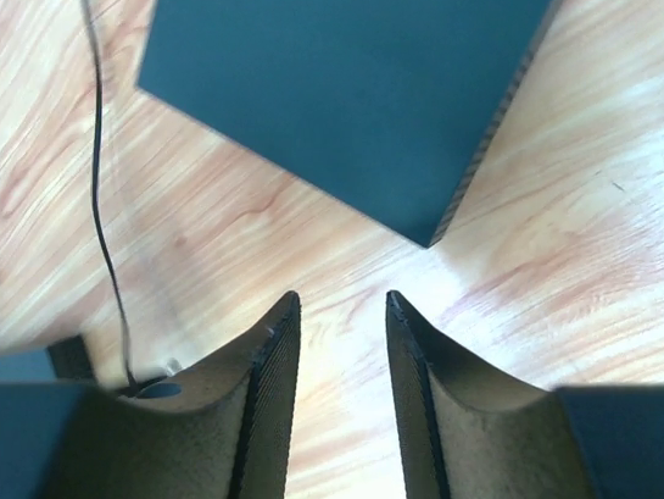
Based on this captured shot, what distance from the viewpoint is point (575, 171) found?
167mm

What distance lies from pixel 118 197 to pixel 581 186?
0.798ft

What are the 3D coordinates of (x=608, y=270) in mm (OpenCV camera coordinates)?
(101, 8, 168)

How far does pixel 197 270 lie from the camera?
26.1 cm

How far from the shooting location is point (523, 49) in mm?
146

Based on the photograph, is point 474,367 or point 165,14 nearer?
point 474,367

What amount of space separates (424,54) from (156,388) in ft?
0.45

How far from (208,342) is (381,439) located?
109 millimetres

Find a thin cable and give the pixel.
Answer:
[94,192]

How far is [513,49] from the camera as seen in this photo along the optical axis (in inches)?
5.80

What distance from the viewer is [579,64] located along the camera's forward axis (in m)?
0.16

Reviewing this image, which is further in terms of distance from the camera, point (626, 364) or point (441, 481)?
point (626, 364)

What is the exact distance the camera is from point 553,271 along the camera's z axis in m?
0.18

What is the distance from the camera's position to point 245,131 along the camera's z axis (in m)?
0.20

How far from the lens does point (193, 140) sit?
24.6 cm

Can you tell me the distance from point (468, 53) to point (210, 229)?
15.7 cm

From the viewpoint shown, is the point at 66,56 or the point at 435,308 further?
the point at 66,56

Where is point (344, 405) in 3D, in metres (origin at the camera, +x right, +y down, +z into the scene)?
(0.006, 0.077, 0.234)
